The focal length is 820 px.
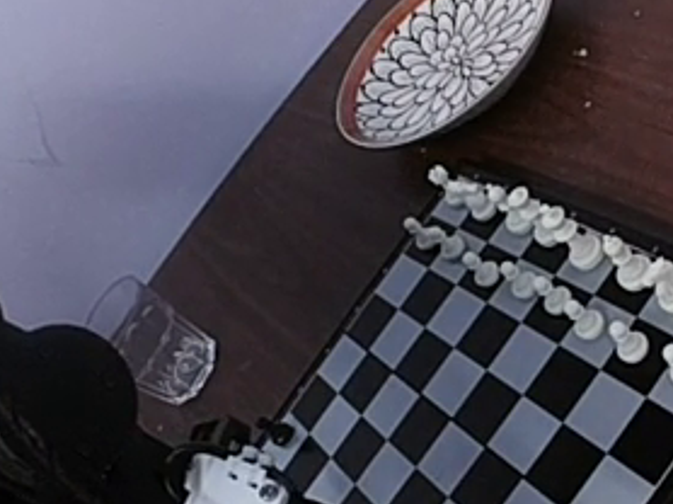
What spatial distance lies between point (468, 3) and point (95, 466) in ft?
1.692

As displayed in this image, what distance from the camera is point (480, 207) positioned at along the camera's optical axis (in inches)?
19.52

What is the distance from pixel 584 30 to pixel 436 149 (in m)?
0.141

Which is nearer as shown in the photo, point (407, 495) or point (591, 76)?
point (407, 495)

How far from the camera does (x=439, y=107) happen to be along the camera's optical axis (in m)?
0.619

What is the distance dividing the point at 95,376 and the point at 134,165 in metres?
0.579

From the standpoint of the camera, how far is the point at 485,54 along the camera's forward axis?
0.615 m

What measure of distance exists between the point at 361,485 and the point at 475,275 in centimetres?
13.9

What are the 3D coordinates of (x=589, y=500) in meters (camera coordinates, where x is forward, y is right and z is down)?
(0.344, 0.112, 0.111)

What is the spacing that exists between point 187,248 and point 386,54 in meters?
0.281

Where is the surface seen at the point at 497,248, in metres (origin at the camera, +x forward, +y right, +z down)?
(0.477, 0.094, -0.002)

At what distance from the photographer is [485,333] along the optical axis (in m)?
0.446

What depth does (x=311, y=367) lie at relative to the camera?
0.547m

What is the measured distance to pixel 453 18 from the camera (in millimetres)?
677

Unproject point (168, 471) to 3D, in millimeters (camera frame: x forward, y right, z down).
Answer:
(365, -79, 99)

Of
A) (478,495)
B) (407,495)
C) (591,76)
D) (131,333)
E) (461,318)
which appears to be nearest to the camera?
(478,495)

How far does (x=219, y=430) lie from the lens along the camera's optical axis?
386mm

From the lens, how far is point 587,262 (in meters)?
0.413

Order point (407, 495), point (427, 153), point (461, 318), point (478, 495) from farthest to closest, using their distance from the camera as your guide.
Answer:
1. point (427, 153)
2. point (461, 318)
3. point (407, 495)
4. point (478, 495)

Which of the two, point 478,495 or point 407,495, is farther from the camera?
point 407,495

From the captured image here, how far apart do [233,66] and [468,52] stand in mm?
319

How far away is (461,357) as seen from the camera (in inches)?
17.74
